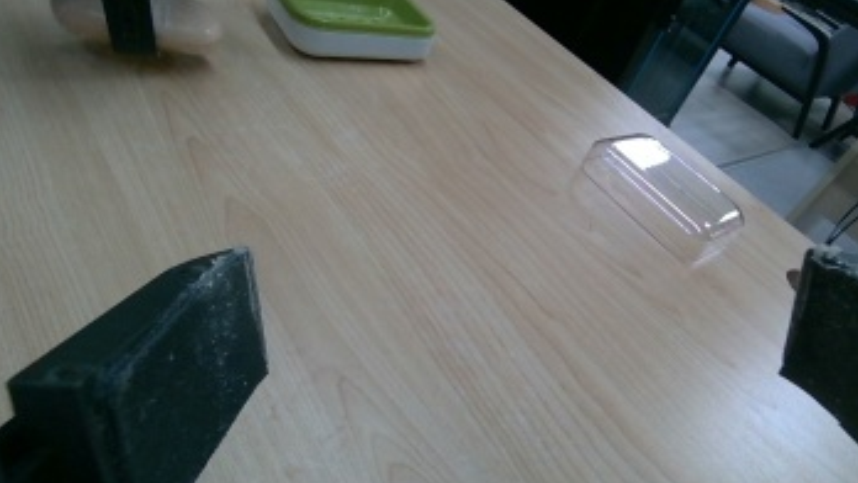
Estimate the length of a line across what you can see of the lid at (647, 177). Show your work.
True size ≈ 13.2 cm
Edge pixels: (603, 138), (718, 242)
Size in pixels = √((718 − 603)² + (242 − 138)²) = 155 px
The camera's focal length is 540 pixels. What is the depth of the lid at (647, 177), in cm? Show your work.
Depth = focal length × true size ÷ size in pixels = 540 × 13.2 ÷ 155 = 46.0 cm
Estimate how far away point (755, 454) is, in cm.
29.3
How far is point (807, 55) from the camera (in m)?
2.220
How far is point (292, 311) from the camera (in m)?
0.258
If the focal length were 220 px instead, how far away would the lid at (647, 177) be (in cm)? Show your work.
Depth = focal length × true size ÷ size in pixels = 220 × 13.2 ÷ 155 = 18.7 cm
